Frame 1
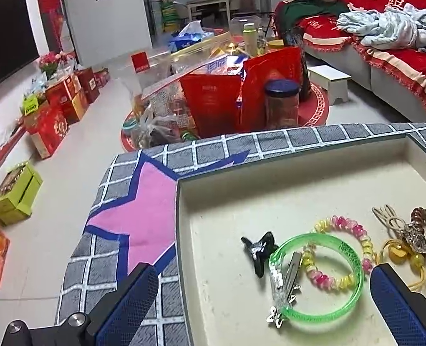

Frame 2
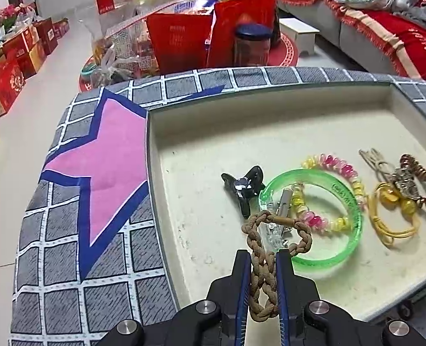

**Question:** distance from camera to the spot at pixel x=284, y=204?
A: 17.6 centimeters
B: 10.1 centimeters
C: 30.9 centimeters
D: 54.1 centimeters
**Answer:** A

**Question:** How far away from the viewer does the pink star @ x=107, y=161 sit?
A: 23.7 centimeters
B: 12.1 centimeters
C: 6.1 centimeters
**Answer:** A

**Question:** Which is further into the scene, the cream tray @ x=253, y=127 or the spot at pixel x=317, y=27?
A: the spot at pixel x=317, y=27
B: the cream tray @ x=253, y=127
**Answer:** A

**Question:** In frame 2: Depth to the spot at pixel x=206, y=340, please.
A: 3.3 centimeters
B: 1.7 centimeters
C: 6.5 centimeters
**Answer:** C

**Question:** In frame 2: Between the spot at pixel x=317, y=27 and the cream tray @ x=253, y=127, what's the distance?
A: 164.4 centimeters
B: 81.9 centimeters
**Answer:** A

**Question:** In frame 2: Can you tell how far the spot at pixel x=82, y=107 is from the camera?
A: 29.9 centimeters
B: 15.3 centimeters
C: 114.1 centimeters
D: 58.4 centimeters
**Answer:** A

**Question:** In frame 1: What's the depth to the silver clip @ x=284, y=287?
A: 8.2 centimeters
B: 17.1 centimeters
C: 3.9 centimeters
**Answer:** B

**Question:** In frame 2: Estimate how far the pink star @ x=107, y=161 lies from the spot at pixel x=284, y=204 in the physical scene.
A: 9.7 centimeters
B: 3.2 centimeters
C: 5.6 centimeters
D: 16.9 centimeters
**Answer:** D

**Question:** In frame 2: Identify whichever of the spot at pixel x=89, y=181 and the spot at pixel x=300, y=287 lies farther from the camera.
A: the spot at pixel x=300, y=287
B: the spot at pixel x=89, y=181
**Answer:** B

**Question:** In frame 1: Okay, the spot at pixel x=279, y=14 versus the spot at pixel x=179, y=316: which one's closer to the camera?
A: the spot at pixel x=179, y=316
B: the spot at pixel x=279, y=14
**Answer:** A

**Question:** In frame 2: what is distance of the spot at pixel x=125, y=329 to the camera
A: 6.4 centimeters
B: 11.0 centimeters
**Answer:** A

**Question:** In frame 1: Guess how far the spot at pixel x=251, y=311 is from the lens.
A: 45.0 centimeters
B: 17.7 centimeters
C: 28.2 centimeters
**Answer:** B

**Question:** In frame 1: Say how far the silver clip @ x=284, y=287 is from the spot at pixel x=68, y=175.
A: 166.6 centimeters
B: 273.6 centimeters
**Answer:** A

